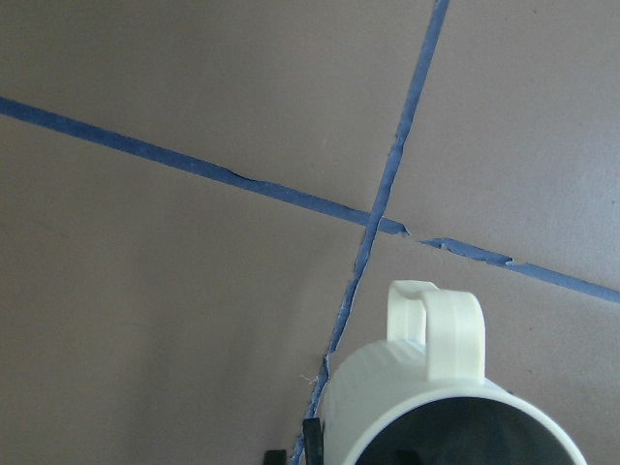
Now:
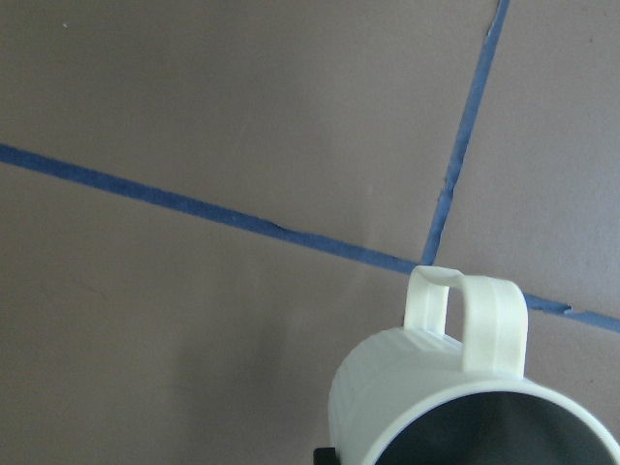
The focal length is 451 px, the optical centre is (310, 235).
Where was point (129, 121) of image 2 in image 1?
[88, 66]
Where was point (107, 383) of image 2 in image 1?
[67, 321]
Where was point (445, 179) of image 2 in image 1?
[395, 135]
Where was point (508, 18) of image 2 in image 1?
out of view
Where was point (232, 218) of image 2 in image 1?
[190, 164]
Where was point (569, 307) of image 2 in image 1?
[510, 259]
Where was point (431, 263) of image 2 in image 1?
[381, 215]
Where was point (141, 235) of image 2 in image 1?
[101, 178]
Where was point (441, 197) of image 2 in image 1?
[391, 152]
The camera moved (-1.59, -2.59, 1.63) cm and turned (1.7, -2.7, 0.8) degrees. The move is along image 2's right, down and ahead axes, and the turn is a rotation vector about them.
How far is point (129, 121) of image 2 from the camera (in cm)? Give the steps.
Same point in image 1: (88, 66)
Lens distortion: small
Corrected for the turn = (88, 66) rotated by (-1.7, 2.7, -0.8) degrees = (114, 87)
Disparity in y = 87 - 121 = -34 px
Pixels from centre = 87 - 235 = -148 px
Depth = (focal length * move down - pixels from centre * move ahead) / disparity = (451 * (-2.59) - (-148) * 1.63) / (-34) = (-1168.09 - (-241.24)) / (-34) = -926.85 / (-34) = 27.3 cm
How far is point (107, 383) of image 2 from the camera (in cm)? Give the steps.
Same point in image 1: (67, 321)
Lens distortion: small
Corrected for the turn = (67, 321) rotated by (-1.7, 2.7, -0.8) degrees = (94, 336)
Disparity in y = 336 - 383 = -47 px
Pixels from centre = 336 - 235 = 101 px
Depth = (focal length * move down - pixels from centre * move ahead) / disparity = (451 * (-2.59) - 101 * 1.63) / (-47) = (-1168.09 - 164.63) / (-47) = -1332.72 / (-47) = 28.4 cm
